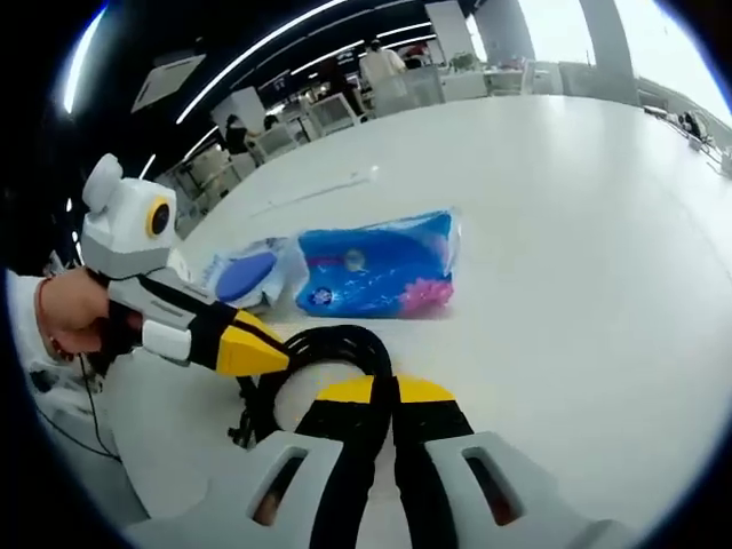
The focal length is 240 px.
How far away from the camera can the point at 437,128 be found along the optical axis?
0.462 meters

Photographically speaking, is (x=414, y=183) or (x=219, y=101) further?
(x=219, y=101)

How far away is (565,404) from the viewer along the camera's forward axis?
8.3 centimetres

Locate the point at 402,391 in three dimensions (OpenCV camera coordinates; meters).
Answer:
(0.009, 0.049, 0.086)

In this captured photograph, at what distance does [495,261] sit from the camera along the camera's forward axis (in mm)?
168

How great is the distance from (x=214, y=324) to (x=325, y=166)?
18.57 inches

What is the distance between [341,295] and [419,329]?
0.071 metres

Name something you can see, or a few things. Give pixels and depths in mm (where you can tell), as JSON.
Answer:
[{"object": "blue plastic packet", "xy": [378, 269], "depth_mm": 192}, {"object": "cable", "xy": [307, 348]}, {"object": "long white strip", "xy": [315, 196], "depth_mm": 388}]

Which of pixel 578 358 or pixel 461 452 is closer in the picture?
pixel 461 452

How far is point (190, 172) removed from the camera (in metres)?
3.590

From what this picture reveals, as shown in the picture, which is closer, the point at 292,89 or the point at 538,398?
the point at 538,398

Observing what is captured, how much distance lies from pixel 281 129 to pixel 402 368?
3.116 m

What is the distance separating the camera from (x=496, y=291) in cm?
15.0

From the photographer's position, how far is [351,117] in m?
2.119

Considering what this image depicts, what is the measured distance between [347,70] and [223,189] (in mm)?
3086

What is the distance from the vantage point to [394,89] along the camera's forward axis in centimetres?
119.0

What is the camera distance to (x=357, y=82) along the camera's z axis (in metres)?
2.567

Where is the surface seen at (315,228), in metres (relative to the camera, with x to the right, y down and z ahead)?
(-0.082, -0.049, 0.301)
